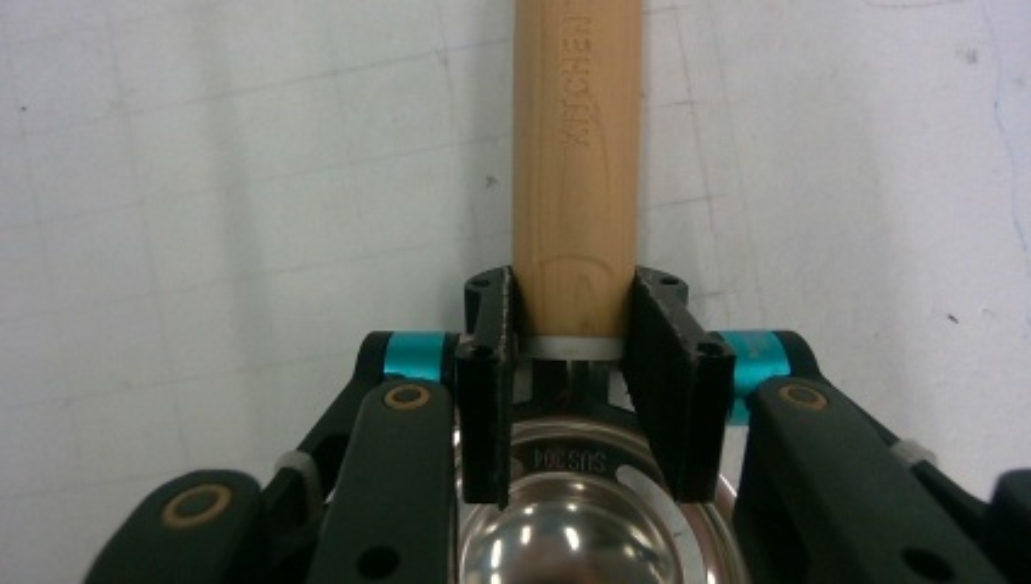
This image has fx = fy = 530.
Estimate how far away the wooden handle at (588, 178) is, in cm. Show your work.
Actual size: about 1.8 cm
Edges: (514, 178), (635, 178)
Apparent size = 635 - 514 = 121 px
Depth = focal length * actual size / apparent size = 530 * 1.8 / 121 = 7.9 cm
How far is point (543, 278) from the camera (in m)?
0.078
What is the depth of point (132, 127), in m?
0.112
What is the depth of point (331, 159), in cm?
11.0
